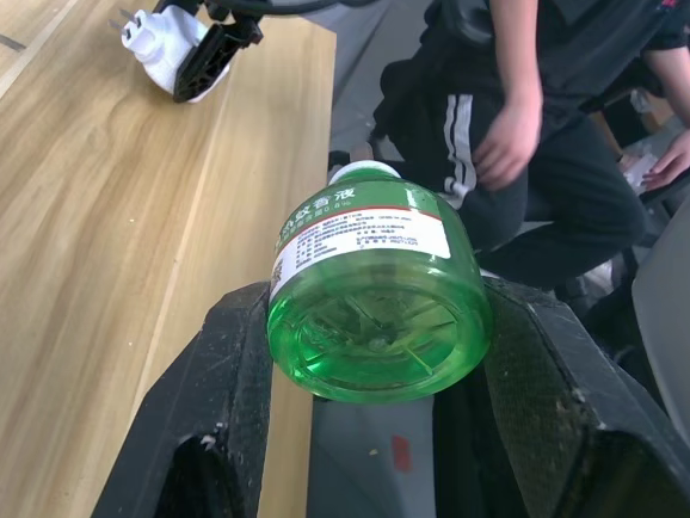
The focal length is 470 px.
Prompt: Can you see whether point (109, 183) or point (544, 476) is farther from the camera?
(A) point (544, 476)
(B) point (109, 183)
Response: B

Prompt: Which has the larger depth value, point (225, 22) or point (562, 205)?
(A) point (225, 22)
(B) point (562, 205)
Response: B

Prompt: From this vantage point, how far off is point (160, 98)?
(A) 38.6 cm
(B) 25.4 cm
Response: A

Prompt: Please tell me the depth of point (523, 121) as seen from the camera.
(A) 153.4 cm
(B) 76.8 cm
(C) 306.4 cm
Response: B

Prompt: How far is point (6, 60) from me, looking through this camera?
(A) 58.2 cm
(B) 101.1 cm
(C) 19.3 cm
(D) 33.5 cm
Response: D

Prompt: distance point (6, 60) and point (523, 121)
(A) 44.9 cm
(B) 28.9 cm
(C) 18.6 cm
(D) 69.7 cm
Response: D

